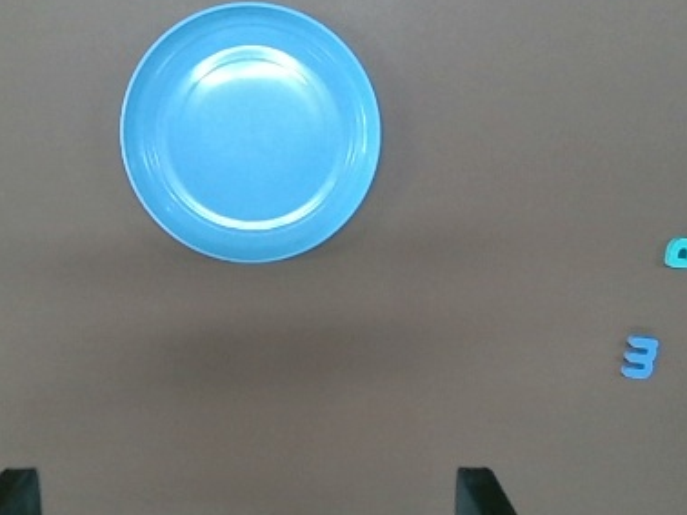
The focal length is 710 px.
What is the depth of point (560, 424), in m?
0.610
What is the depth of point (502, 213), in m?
0.576
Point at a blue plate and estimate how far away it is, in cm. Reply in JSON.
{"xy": [249, 126], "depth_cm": 55.3}
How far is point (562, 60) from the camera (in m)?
0.557
